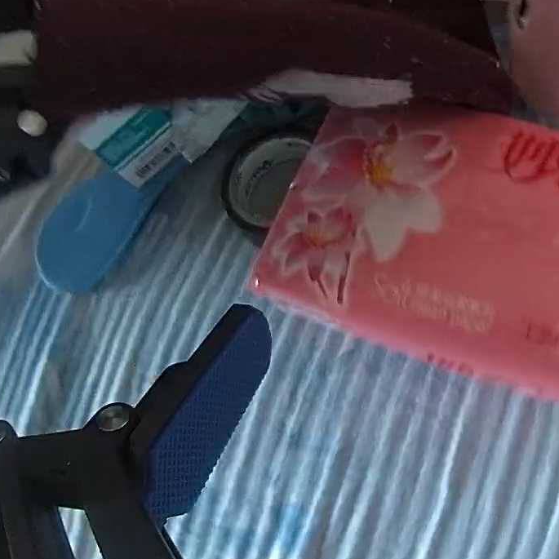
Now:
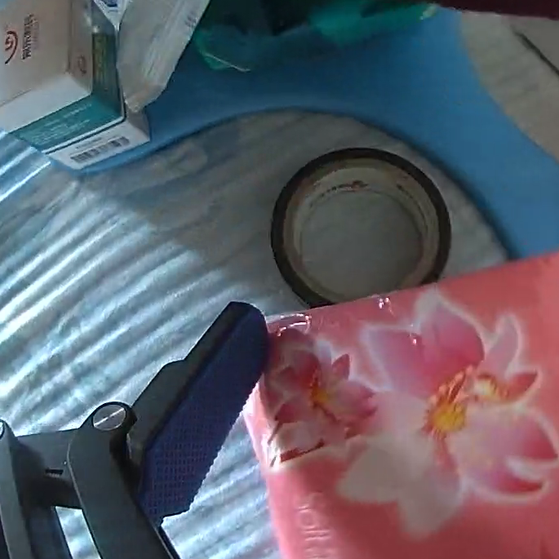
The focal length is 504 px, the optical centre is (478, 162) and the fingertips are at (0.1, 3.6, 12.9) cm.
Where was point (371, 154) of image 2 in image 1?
[255, 139]
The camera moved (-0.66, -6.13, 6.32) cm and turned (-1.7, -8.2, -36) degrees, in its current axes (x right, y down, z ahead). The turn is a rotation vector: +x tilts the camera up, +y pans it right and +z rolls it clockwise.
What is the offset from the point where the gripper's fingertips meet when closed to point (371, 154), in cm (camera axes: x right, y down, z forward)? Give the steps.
In image 1: (255, 139)
Lens distortion: too large to triangulate
Depth by eye ~ 15.9 cm
Right of the camera = (x - centre x) * depth / focal length = (371 - 478) * 15.9 / 504 = -3.4 cm
Down from the camera = (y - centre y) * depth / focal length = (154 - 162) * 15.9 / 504 = -0.3 cm
Offset = (right, down, depth) - fingertips = (-3.4, -0.3, 15.9) - (0.1, 3.6, 12.9) = (-3.5, -3.9, 3.0) cm
Between the fingers? no
